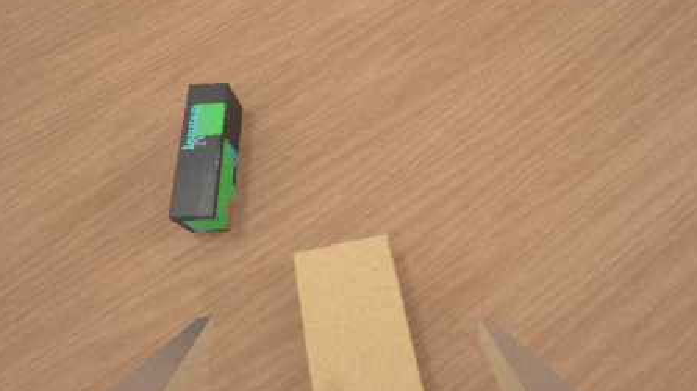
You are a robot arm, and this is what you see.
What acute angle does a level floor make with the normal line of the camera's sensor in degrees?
71
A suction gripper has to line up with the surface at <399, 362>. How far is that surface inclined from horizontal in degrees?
0
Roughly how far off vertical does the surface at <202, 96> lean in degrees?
90
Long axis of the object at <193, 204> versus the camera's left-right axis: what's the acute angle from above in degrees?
90
